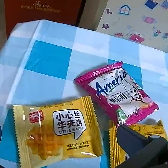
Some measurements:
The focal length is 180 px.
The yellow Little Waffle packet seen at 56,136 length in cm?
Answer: 8.4 cm.
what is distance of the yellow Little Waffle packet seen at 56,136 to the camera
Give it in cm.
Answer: 16.8 cm.
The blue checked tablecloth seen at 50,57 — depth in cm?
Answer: 23.4 cm.
